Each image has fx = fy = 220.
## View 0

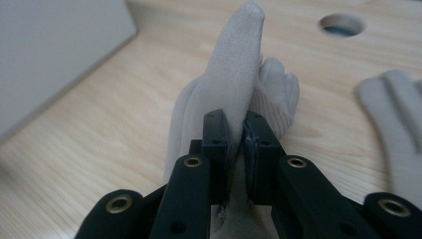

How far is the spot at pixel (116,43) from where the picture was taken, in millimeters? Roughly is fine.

The spot at pixel (116,43) appears at a camera distance of 282 millimeters.

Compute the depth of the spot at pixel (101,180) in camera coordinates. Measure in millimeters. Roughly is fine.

The spot at pixel (101,180) has a depth from the camera of 181 millimeters.

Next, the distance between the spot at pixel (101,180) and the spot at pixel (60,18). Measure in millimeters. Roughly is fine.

The estimated distance from the spot at pixel (60,18) to the spot at pixel (101,180) is 169 millimeters.

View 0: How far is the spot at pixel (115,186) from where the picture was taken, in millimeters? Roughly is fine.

The spot at pixel (115,186) sits 176 millimeters from the camera.

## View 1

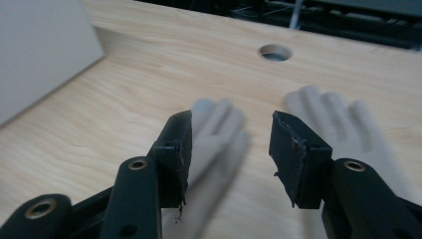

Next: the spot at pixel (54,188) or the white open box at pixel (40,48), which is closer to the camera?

The nearer to the camera, of the spot at pixel (54,188) and the white open box at pixel (40,48), is the spot at pixel (54,188).

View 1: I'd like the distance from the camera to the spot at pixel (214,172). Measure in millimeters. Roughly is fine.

The camera's distance to the spot at pixel (214,172) comes out to 186 millimeters.

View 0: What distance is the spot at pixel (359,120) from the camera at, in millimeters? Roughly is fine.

From where the picture was taken, the spot at pixel (359,120) is about 184 millimeters away.

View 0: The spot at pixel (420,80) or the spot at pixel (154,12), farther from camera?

Comparing the spot at pixel (420,80) with the spot at pixel (154,12), the object at greater depth is the spot at pixel (154,12).

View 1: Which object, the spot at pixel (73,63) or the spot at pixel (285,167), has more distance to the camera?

Of the spot at pixel (73,63) and the spot at pixel (285,167), the one sitting further away is the spot at pixel (73,63).

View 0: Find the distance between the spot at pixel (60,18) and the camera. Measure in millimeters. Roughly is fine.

From where the picture was taken, the spot at pixel (60,18) is about 218 millimeters away.

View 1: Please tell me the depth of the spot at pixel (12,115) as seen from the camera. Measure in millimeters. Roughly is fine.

The estimated depth of the spot at pixel (12,115) from the camera is 251 millimeters.

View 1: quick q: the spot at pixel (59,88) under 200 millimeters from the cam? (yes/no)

no

